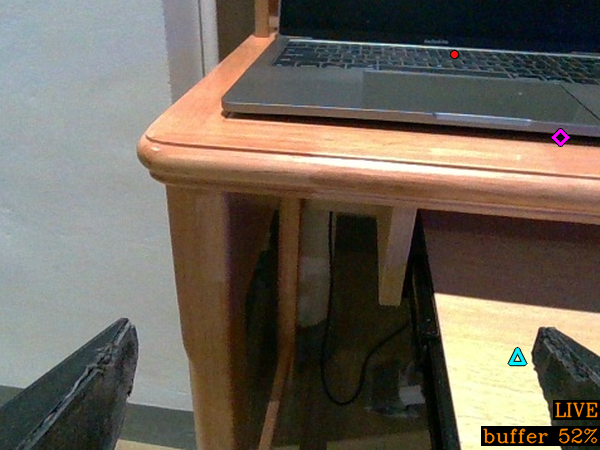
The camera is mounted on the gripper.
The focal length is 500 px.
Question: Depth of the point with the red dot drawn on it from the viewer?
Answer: 45.8 cm

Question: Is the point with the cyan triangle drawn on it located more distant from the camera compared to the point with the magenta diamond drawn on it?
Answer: no

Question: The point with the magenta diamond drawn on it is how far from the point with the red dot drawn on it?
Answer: 18.2 cm

